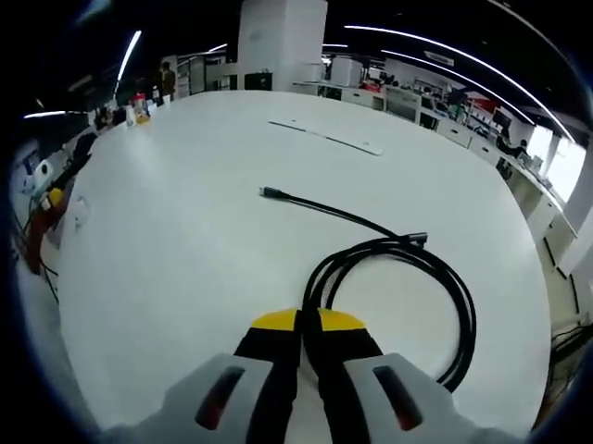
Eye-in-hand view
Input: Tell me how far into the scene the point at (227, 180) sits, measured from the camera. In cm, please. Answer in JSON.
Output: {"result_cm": 25.1}
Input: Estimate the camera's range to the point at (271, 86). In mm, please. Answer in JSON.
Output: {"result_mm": 2397}
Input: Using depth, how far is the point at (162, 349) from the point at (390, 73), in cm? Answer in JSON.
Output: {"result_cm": 729.7}
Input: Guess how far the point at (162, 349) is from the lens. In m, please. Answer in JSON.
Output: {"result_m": 0.094}
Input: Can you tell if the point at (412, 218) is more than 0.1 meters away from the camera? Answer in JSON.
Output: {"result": true}
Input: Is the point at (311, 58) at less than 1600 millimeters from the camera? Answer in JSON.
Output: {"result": false}
